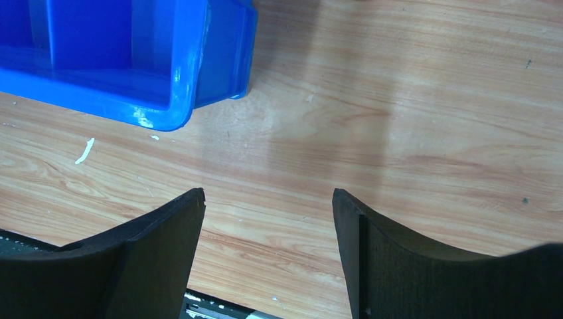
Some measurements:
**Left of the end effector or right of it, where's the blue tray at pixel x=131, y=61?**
Left.

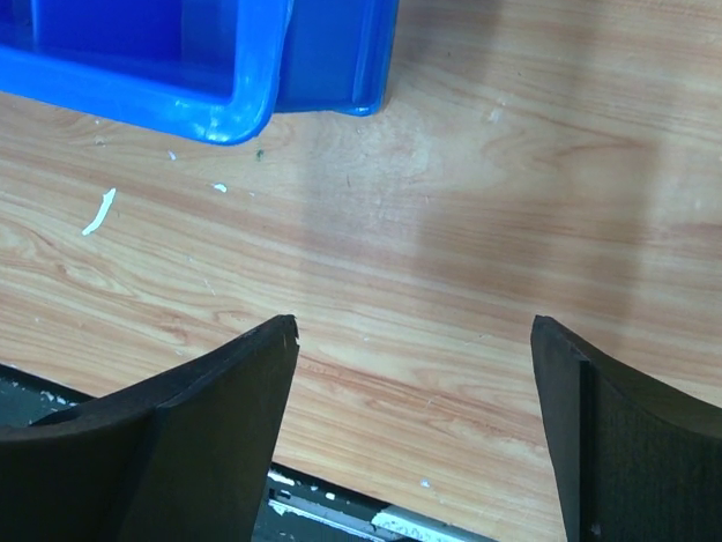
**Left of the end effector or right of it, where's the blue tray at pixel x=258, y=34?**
Left.

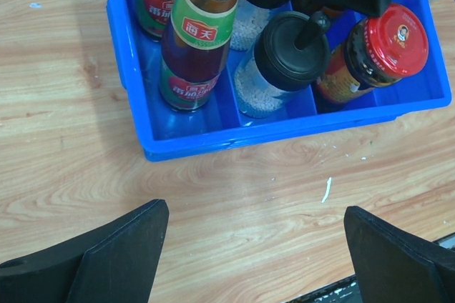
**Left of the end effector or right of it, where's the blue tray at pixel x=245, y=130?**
Left.

